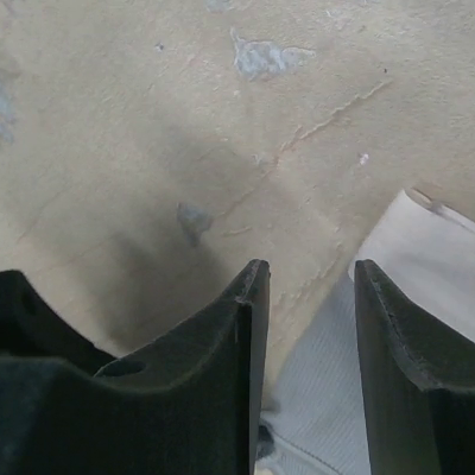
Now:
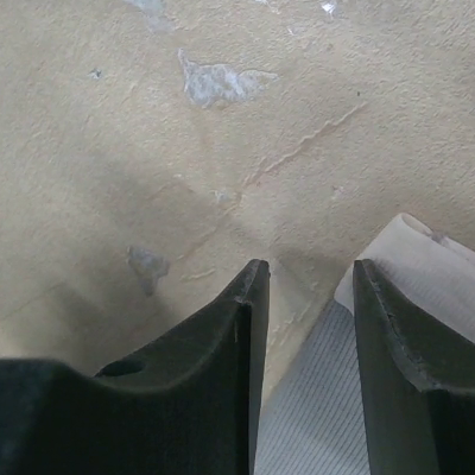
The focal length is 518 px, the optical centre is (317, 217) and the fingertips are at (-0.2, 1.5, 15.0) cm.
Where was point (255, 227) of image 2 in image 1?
[289, 189]
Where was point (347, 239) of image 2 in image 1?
[370, 204]
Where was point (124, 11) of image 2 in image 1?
out of view
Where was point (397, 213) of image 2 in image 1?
[412, 183]
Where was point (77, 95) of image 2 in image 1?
[143, 66]
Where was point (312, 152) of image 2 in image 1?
[342, 123]
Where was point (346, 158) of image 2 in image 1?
[371, 129]
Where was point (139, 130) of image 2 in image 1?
[193, 97]
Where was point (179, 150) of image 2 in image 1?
[227, 117]
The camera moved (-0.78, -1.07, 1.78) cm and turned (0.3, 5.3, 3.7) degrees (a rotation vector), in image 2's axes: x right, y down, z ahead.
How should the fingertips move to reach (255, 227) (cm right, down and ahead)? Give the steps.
In image 1: (289, 189)
Lens distortion: small
Without the rotation = (289, 189) rotated by (-0.3, -5.3, -3.7) degrees = (239, 195)
Disparity in y = 195 - 227 = -32 px
Pixels from centre = 195 - 217 = -22 px
Depth = (focal length * move down - pixels from centre * move ahead) / disparity = (518 * (-1.07) - (-22) * 1.78) / (-32) = (-554.26 - (-39.16)) / (-32) = -515.1 / (-32) = 16.1 cm
Right of the camera = (x - centre x) * depth / focal length = (255 - 317) * 16.1 / 518 = -1.9 cm
Down from the camera = (y - centre y) * depth / focal length = (227 - 217) * 16.1 / 518 = 0.3 cm
Offset = (right, down, depth) - fingertips = (-1.9, 0.3, 16.1) - (-0.2, 1.5, 15.0) = (-1.7, -1.2, 1.1) cm
Between the fingers? no
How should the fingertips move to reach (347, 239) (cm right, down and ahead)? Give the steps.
In image 1: (370, 204)
Lens distortion: small
Without the rotation = (370, 204) rotated by (-0.3, -5.3, -3.7) degrees = (321, 205)
Disparity in y = 205 - 239 = -34 px
Pixels from centre = 205 - 217 = -12 px
Depth = (focal length * move down - pixels from centre * move ahead) / disparity = (518 * (-1.07) - (-12) * 1.78) / (-34) = (-554.26 - (-21.36)) / (-34) = -532.9 / (-34) = 15.7 cm
Right of the camera = (x - centre x) * depth / focal length = (347 - 317) * 15.7 / 518 = 0.9 cm
Down from the camera = (y - centre y) * depth / focal length = (239 - 217) * 15.7 / 518 = 0.7 cm
Offset = (right, down, depth) - fingertips = (0.9, 0.7, 15.7) - (-0.2, 1.5, 15.0) = (1.1, -0.8, 0.7) cm
Between the fingers? maybe
